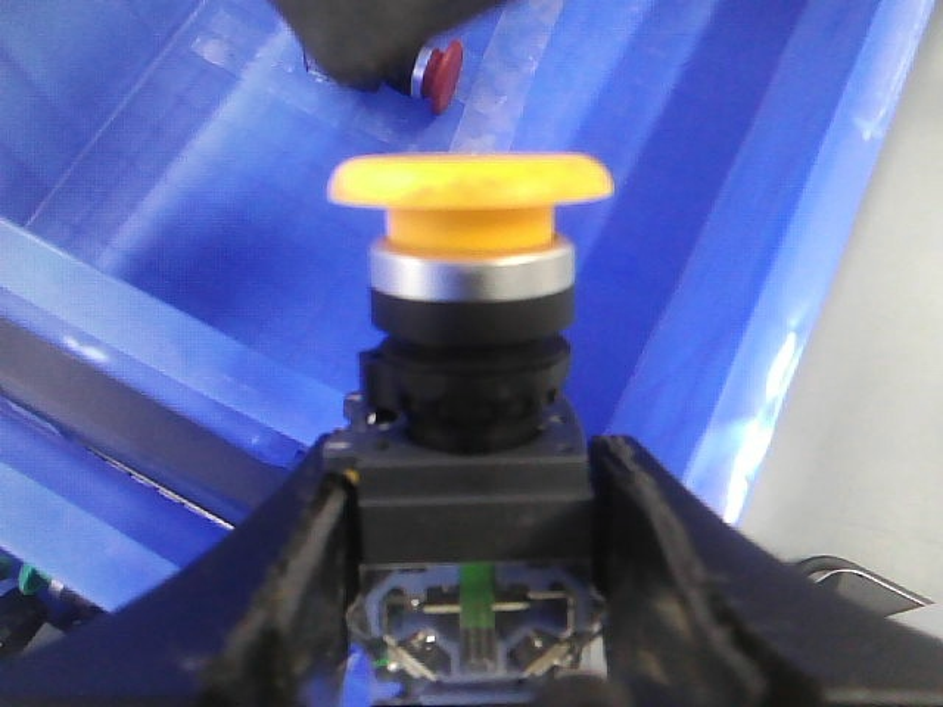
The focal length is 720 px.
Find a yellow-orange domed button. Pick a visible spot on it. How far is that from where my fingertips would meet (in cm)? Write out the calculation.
Where the fingertips would meet: at (469, 530), depth ~ 11.6 cm
Yellow-orange domed button: at (453, 205), depth ~ 9.4 cm
Ahead = object depth - fingertip depth = 9.4 - 11.6 = -2.2 cm
Right of the fingertips ~ -0.2 cm
Down from the fingertips ~ -4.8 cm
Straight-line distance = sqrt(ahead**2 + right**2 + down**2) = sqrt((-2.2)**2 + (-0.2)**2 + (-4.8)**2) = 5.3 cm
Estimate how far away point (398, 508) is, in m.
0.099
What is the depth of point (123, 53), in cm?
37.6
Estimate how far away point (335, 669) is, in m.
0.093
